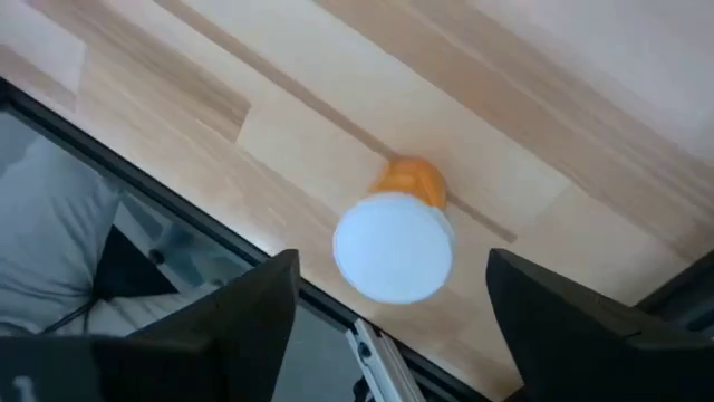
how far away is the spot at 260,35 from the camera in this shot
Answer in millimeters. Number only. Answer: 182
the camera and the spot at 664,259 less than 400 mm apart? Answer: Yes.
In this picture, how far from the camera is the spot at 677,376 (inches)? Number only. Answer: 1.9
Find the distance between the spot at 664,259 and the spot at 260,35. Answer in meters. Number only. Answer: 0.235
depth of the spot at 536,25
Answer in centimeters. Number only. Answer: 15.4
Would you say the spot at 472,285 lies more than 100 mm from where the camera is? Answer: Yes.
